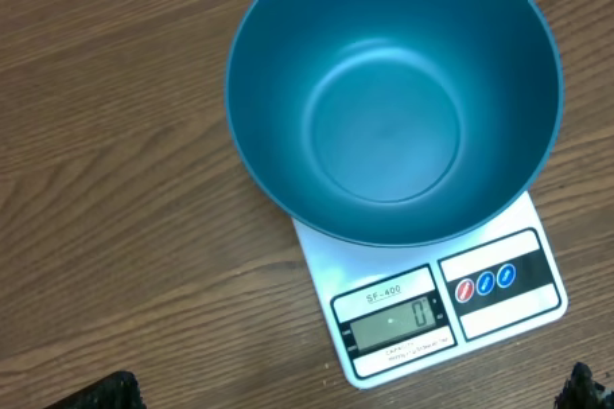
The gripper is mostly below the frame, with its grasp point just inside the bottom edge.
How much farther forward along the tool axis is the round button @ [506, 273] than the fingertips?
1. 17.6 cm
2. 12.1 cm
1
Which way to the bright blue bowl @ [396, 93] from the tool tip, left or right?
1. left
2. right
2
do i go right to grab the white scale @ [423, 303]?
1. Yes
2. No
1
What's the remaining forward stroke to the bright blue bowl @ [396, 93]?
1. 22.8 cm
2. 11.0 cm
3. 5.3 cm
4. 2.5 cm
1
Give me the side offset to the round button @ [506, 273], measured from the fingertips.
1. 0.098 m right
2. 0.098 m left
1
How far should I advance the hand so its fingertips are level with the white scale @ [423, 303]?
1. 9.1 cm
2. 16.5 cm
2
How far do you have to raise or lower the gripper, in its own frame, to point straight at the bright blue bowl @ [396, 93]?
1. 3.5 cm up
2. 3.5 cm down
1
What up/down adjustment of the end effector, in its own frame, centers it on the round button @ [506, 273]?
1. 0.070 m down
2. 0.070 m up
1
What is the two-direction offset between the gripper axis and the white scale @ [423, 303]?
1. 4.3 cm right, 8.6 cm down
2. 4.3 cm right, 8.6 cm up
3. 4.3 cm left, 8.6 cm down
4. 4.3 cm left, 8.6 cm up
1
